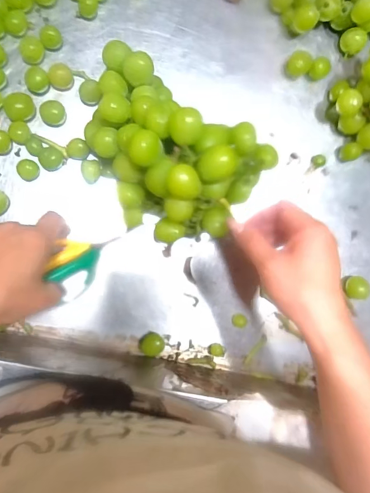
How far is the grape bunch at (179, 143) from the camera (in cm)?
33.7
